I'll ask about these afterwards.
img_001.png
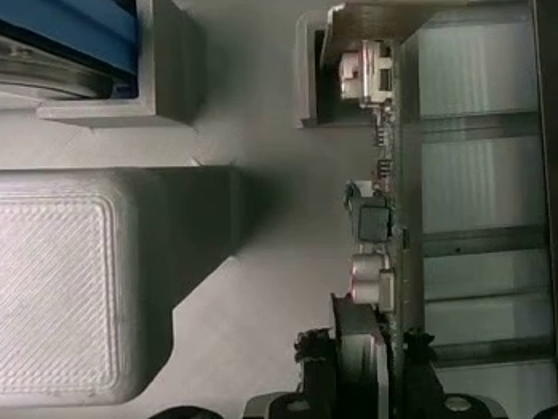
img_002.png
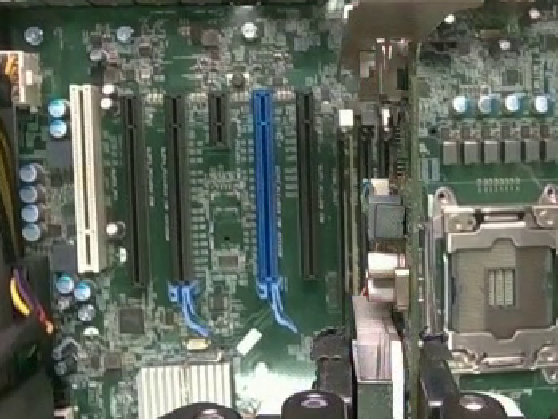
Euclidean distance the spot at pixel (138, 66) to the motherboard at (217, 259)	100 mm
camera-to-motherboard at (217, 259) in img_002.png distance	310 mm
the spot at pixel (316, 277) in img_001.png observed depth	217 mm
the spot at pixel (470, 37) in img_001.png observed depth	209 mm
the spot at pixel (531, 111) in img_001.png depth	209 mm
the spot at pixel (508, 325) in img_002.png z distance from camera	309 mm
